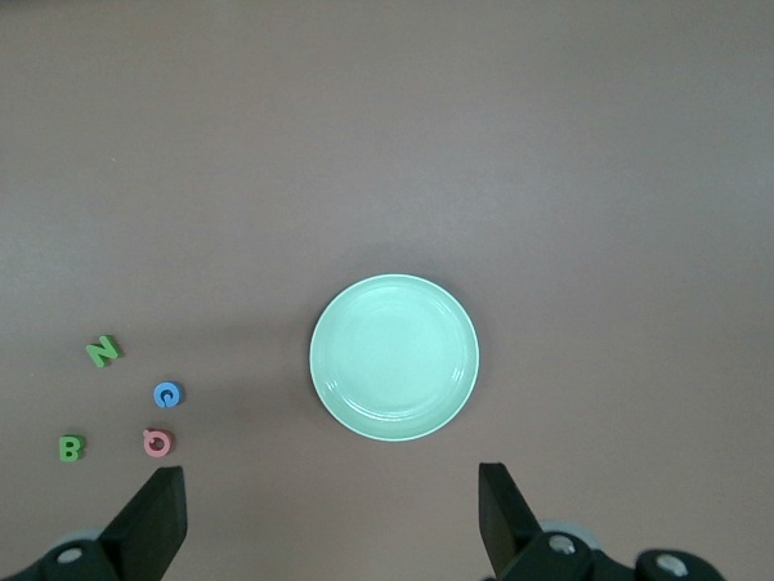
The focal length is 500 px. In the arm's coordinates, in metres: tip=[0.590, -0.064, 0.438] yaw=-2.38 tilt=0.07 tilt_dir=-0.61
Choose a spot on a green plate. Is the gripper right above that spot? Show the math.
Green plate: at (394, 347)
Where the gripper would land: (357, 323)
Gap right in the image ≈ 0.044 m
Gap up in the image ≈ -0.029 m
Image right, in the arm's axes = (cos(yaw), sin(yaw)) = (cos(-2.38), sin(-2.38)) = (-0.724, -0.690)
Image up, in the arm's axes = (-sin(yaw), cos(yaw)) = (0.690, -0.724)
Move = gap right × image right + gap up × image up = 0.044 × (-0.724, -0.690) + (-0.029) × (0.690, -0.724) = (-0.052, -0.009) m
Goal = tip + move = (0.590, -0.064) + (-0.052, -0.009) = (0.538, -0.073) m
Distance to move = √((-0.052)² + (-0.009)²) = 0.053 m
Lined up (within 0.02 m)? 0.053 ≥ 0.02, so no
